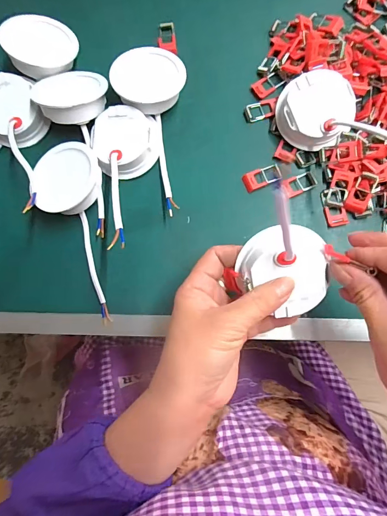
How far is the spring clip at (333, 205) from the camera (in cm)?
31.9
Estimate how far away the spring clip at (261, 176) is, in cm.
32.9
